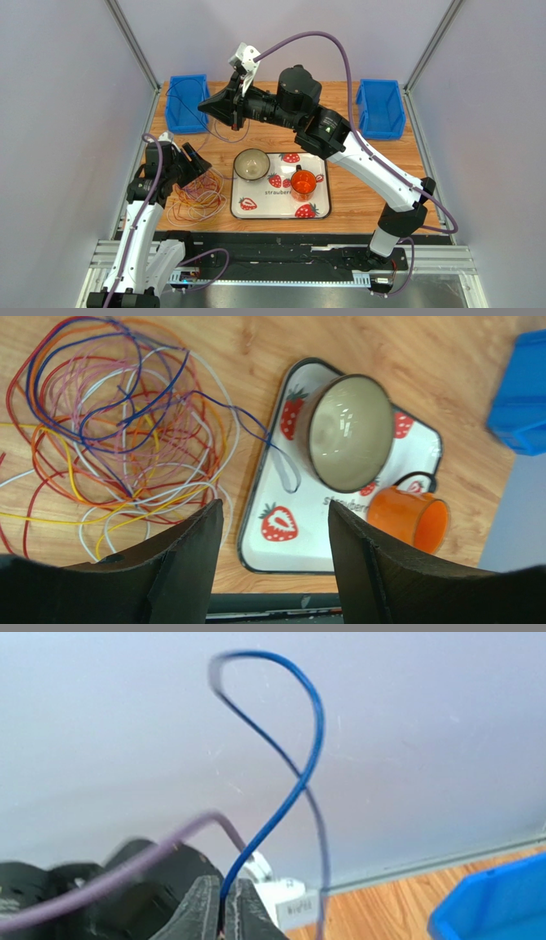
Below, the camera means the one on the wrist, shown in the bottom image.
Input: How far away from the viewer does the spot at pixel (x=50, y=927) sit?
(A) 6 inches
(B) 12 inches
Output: B
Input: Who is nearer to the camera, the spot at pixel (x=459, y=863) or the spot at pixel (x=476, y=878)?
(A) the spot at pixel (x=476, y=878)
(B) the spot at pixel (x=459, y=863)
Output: A
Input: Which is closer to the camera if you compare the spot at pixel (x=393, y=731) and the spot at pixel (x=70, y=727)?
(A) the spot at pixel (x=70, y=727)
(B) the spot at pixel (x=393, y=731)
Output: A
